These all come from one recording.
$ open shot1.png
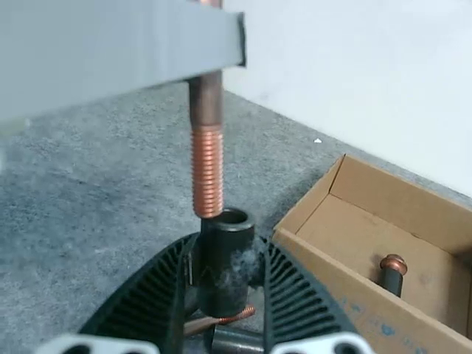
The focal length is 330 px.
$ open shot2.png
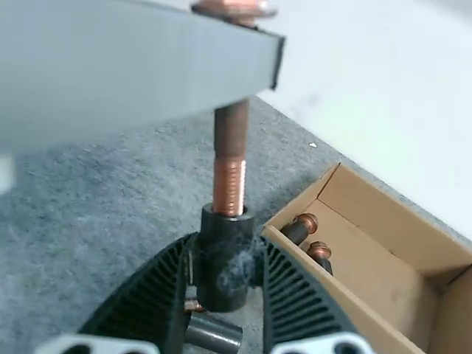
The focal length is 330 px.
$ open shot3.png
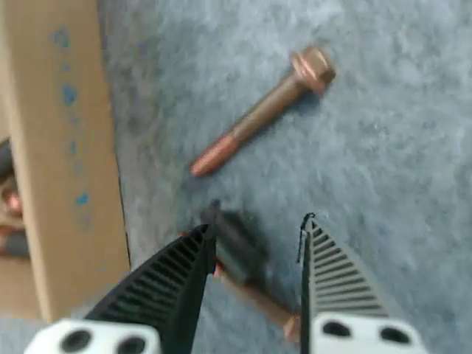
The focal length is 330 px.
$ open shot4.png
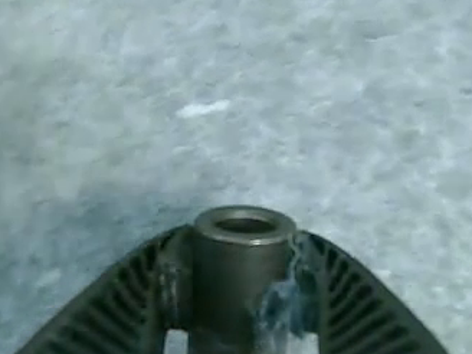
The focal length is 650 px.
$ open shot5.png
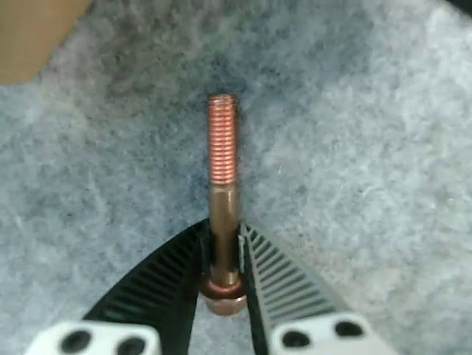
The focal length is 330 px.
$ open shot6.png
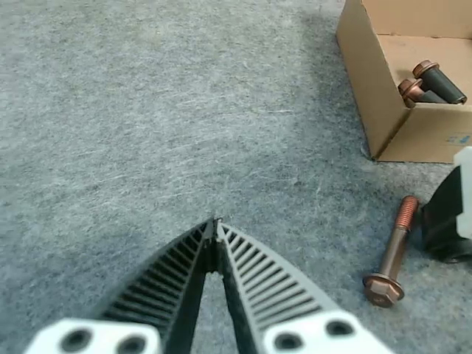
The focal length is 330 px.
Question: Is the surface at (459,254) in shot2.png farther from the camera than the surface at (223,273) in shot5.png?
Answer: Yes

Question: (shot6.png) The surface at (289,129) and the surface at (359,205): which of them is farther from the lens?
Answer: surface at (289,129)

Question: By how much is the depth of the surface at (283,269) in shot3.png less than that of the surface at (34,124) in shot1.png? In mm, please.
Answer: 210

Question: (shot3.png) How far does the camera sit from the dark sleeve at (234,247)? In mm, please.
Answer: 149

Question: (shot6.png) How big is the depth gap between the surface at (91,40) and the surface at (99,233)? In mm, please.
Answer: 95

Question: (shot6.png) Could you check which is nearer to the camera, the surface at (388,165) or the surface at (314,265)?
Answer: surface at (314,265)

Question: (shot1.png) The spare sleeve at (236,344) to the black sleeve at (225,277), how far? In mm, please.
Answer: 111

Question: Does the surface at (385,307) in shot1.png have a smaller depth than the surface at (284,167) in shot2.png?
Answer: Yes

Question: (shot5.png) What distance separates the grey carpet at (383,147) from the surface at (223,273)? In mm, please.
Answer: 72

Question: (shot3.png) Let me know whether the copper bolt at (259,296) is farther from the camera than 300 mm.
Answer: No

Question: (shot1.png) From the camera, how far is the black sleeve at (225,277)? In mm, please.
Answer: 110

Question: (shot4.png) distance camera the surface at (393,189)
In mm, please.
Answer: 153

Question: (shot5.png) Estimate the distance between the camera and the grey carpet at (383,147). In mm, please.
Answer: 114

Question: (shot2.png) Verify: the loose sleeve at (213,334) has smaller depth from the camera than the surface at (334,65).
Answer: Yes

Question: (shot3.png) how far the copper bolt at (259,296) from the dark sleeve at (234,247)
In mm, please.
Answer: 28

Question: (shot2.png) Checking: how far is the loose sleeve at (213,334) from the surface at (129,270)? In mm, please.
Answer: 71

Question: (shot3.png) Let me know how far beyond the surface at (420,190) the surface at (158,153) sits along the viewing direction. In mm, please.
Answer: 37

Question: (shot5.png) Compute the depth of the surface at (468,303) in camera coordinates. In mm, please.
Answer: 135

